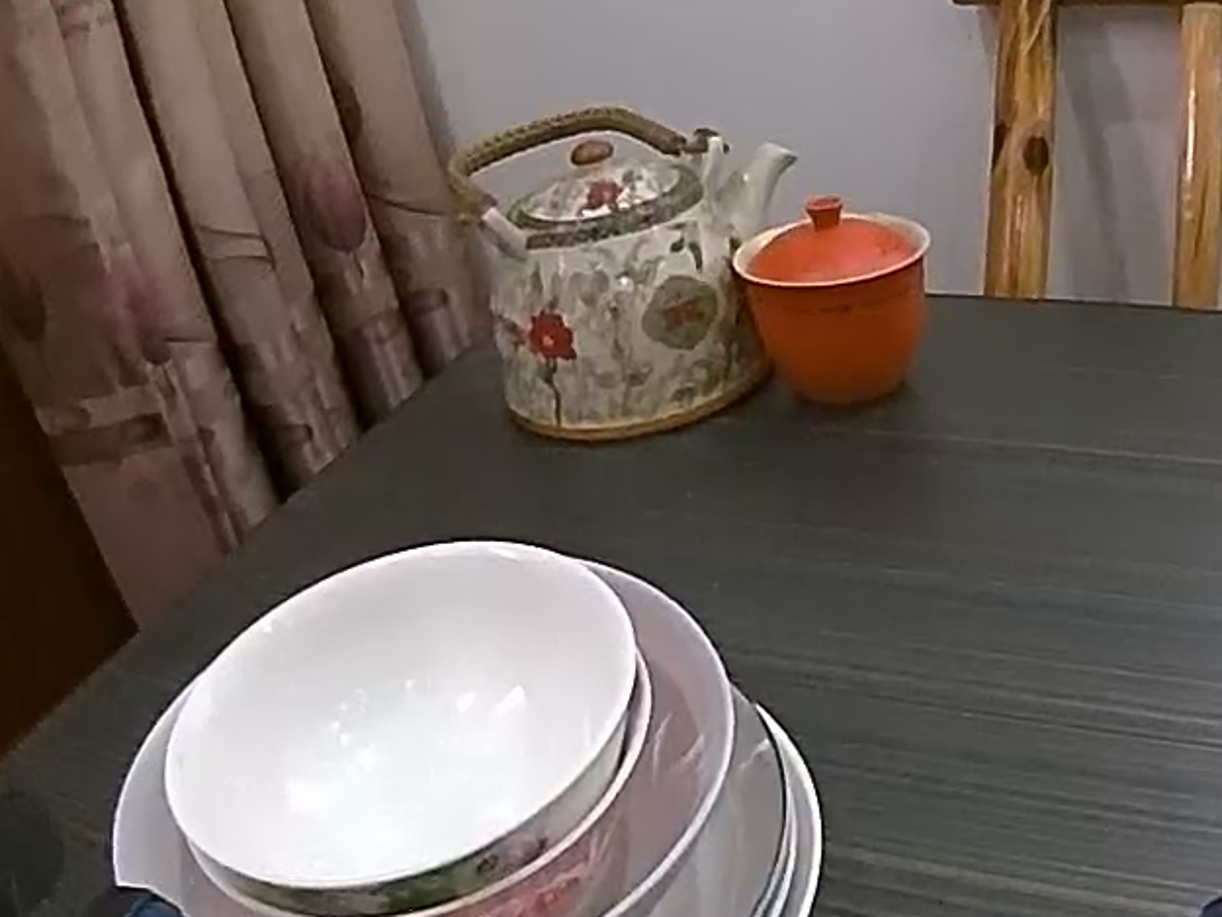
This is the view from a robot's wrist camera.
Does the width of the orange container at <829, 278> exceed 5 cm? yep
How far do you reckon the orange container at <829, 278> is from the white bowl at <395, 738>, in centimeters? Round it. Best guess: 30 cm.
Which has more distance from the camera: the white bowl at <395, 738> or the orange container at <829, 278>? The orange container is the more distant one.
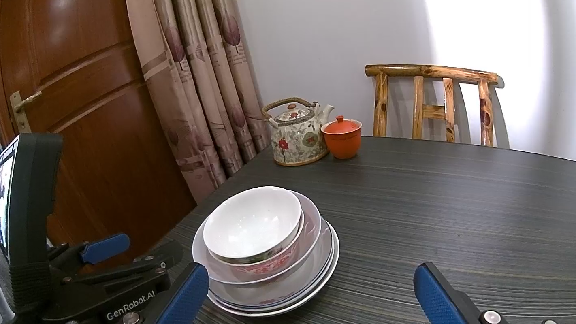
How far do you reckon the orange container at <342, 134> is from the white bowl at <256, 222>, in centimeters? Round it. Best guess: 29 cm.
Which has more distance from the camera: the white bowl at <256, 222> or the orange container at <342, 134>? The orange container is the more distant one.
